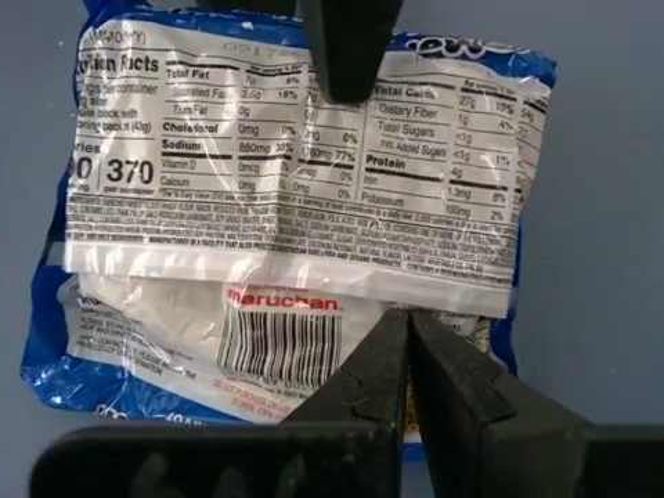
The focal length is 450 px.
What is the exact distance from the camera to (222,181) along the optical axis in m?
0.100

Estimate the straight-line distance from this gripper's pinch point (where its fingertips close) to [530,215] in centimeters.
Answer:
4.5

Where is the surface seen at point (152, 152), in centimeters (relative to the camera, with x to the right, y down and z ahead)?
(-3.9, -2.1, 10.1)

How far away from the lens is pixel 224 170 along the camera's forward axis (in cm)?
10.0

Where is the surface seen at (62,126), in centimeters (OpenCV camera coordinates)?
(-8.7, -4.0, 15.2)

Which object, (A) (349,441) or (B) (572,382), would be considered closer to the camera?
(A) (349,441)

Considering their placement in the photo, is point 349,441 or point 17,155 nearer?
point 349,441

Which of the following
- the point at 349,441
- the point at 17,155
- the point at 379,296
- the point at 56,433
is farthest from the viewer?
the point at 17,155

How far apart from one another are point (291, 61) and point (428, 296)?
6.1 centimetres

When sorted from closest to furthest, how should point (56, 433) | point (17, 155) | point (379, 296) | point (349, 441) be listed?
point (349, 441) < point (379, 296) < point (56, 433) < point (17, 155)

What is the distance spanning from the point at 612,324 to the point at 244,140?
96 mm

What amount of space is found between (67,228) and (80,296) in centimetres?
1.7

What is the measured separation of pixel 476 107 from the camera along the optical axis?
9.8cm

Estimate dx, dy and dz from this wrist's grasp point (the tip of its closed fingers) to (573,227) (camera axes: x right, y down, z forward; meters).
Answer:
(0.044, -0.026, 0.004)

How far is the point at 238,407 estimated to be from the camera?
0.104 metres

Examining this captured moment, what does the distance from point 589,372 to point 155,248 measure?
0.104 metres

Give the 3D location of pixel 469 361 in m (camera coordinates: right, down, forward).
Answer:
(0.024, 0.019, 0.075)

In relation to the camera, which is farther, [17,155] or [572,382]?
[17,155]

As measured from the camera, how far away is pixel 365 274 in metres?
0.098

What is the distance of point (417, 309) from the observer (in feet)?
0.324

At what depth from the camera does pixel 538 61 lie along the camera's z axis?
3.98 inches

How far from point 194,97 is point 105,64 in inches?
0.83

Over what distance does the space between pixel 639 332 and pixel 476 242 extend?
4.6 cm

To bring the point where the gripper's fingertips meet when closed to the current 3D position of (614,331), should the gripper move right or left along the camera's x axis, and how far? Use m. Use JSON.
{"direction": "right", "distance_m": 0.048}

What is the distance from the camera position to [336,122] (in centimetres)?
10.0

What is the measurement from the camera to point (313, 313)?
0.100 meters

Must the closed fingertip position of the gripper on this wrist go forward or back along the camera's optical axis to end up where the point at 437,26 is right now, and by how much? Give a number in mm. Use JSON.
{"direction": "forward", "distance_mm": 26}
